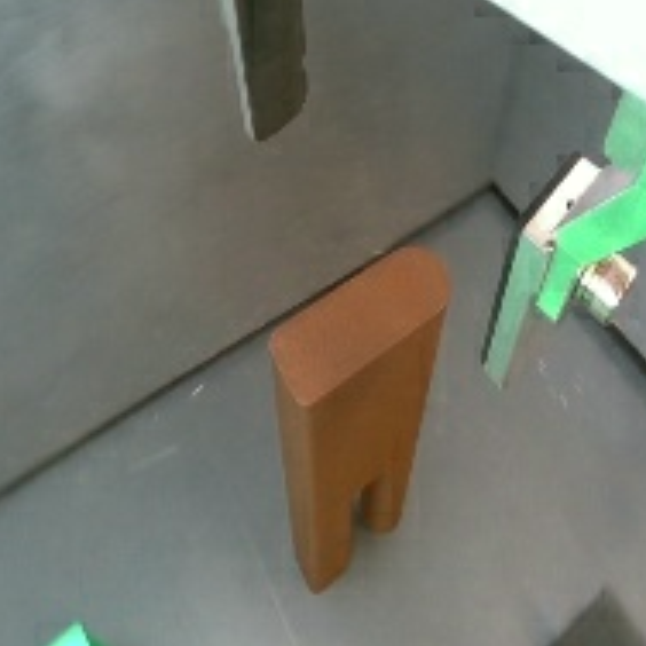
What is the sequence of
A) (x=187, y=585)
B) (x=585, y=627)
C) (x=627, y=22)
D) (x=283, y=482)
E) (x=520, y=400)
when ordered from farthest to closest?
(x=520, y=400), (x=283, y=482), (x=187, y=585), (x=585, y=627), (x=627, y=22)

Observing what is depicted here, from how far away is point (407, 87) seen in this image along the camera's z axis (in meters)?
0.37

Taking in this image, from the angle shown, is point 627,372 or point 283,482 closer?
point 283,482

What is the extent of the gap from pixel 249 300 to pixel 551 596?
0.21 meters

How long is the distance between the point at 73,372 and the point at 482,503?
237mm

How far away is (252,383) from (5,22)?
7.63 inches

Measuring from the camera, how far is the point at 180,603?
27.9 cm

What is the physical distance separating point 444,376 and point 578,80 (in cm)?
18.8

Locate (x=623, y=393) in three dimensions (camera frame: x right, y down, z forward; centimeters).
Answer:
(19.1, 3.4, 32.8)

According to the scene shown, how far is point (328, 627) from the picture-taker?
27.2cm

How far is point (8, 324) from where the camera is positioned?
0.964 feet

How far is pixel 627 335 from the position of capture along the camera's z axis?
13.16 inches

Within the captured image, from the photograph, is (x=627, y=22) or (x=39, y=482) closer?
(x=627, y=22)

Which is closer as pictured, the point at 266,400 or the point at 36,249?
the point at 36,249

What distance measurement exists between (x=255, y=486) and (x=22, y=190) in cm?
17.2

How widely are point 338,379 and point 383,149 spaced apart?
0.751 ft

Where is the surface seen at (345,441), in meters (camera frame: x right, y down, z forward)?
(0.008, 0.031, 0.188)

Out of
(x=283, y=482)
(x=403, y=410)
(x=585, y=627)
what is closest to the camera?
(x=403, y=410)

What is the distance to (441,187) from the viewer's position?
38.5cm

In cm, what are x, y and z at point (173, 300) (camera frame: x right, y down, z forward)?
(-8.8, -1.0, 32.4)

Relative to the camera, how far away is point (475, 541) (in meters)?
0.29

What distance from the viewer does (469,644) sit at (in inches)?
10.49

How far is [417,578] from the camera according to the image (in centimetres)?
28.2
